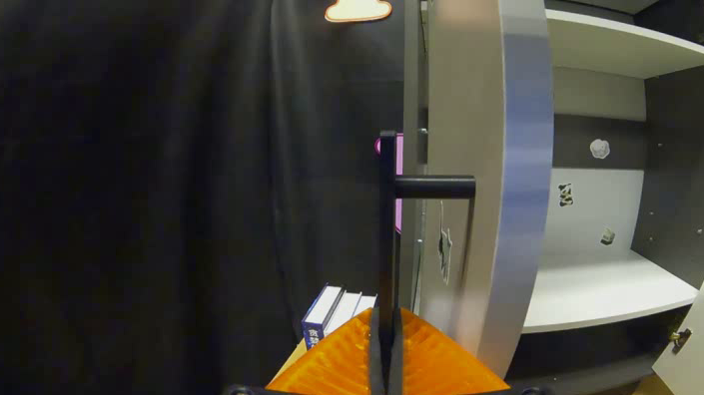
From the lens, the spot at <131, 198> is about 40.9 centimeters away.
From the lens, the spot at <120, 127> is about 37.2 centimeters away.
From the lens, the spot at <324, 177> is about 73.3 centimeters away.
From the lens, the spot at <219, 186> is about 60.9 centimeters away.
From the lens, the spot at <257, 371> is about 69.9 centimeters away.
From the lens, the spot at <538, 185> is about 8.8 centimeters away.
